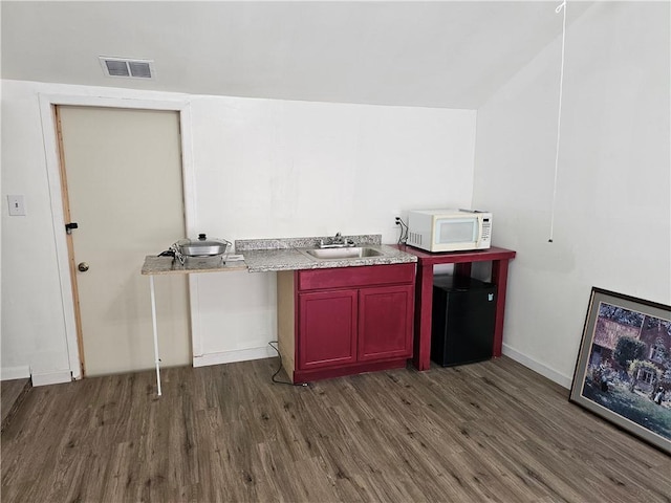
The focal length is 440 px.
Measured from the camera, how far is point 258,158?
325cm

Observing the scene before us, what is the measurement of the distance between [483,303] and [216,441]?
2.11m

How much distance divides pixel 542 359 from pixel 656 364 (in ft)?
2.80

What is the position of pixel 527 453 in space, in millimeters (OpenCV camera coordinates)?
(1023, 1074, 2350)

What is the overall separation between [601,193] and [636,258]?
1.48 feet

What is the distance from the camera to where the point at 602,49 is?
105 inches

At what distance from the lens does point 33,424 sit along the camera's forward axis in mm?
2564

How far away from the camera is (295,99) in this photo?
3.26 m

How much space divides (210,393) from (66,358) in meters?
1.03

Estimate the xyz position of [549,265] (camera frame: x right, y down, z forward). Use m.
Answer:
(1.52, 0.10, 3.14)

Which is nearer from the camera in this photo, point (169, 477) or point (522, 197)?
point (169, 477)

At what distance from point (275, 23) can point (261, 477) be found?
2.41m

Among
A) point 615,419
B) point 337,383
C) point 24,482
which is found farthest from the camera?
point 337,383

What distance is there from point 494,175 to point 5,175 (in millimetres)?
3465

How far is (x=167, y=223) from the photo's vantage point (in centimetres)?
316

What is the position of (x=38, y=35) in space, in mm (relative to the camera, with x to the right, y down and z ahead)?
(-1598, -1164, 2375)

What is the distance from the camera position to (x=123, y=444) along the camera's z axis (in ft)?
7.86

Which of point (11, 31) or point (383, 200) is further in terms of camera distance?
point (383, 200)

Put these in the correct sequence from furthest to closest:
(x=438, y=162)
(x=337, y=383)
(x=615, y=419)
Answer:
(x=438, y=162), (x=337, y=383), (x=615, y=419)

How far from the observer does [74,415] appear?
2666 millimetres

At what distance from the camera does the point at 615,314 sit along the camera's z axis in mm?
2652

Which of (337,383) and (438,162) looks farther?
(438,162)

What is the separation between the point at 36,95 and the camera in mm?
2732
